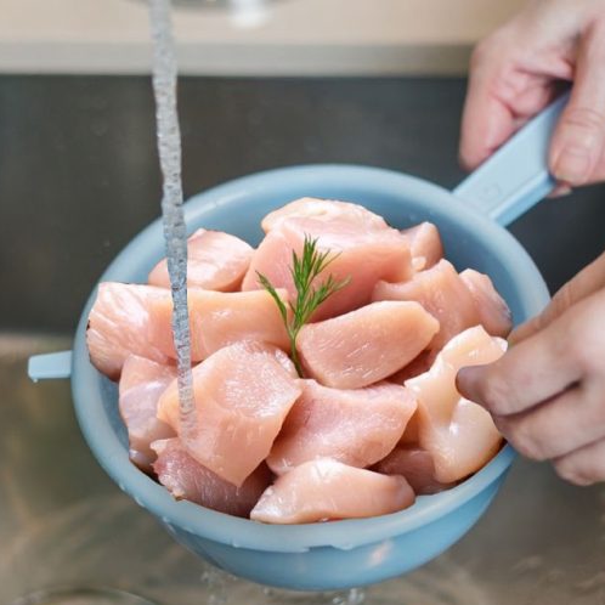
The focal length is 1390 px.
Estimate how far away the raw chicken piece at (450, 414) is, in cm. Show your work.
Edge pixels: (457, 335), (449, 485)
Physical span ≈ 8.3 cm
Span in pixels = √((457 − 449)² + (485 − 335)²) = 150 px
Depth = focal length × physical span / span in pixels = 1390 × 8.3 / 150 = 76.9 cm
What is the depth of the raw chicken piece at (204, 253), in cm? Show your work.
Edge pixels: (158, 262), (248, 269)
Physical span ≈ 5.6 cm
Span in pixels = √((248 − 158)² + (269 − 262)²) = 90 px
Depth = focal length × physical span / span in pixels = 1390 × 5.6 / 90 = 86.5 cm
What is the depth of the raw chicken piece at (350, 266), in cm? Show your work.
Edge pixels: (255, 250), (407, 276)
Physical span ≈ 9.3 cm
Span in pixels = √((407 − 255)² + (276 − 250)²) = 154 px
Depth = focal length × physical span / span in pixels = 1390 × 9.3 / 154 = 83.9 cm
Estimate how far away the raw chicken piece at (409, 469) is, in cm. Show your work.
Edge pixels: (391, 451), (451, 487)
Physical span ≈ 4.0 cm
Span in pixels = √((451 − 391)² + (487 − 451)²) = 70 px
Depth = focal length × physical span / span in pixels = 1390 × 4.0 / 70 = 79.4 cm
